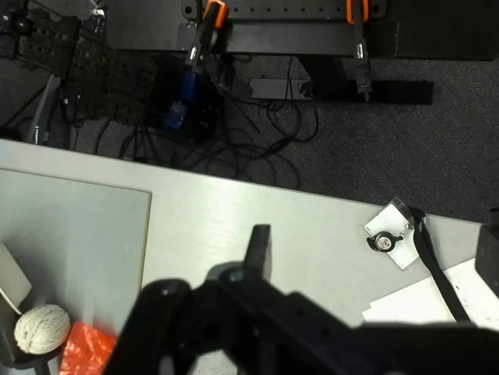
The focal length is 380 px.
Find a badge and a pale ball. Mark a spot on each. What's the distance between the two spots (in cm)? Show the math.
Badge: pixel (391, 222), depth ≈ 56.4 cm
Pale ball: pixel (42, 328), depth ≈ 63.9 cm
Difference across the image ≈ 59.6 cm
Depth difference = 63.9 − 56.4 = 7.5 cm
Straight-line distance = √(difference across the image² + depth difference²) = √(59.6² + 7.5²) = 60.1 cm
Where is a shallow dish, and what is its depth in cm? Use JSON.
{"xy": [2, 270], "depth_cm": 63.6}
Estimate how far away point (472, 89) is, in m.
1.23
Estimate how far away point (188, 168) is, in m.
1.50
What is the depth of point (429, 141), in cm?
126.5
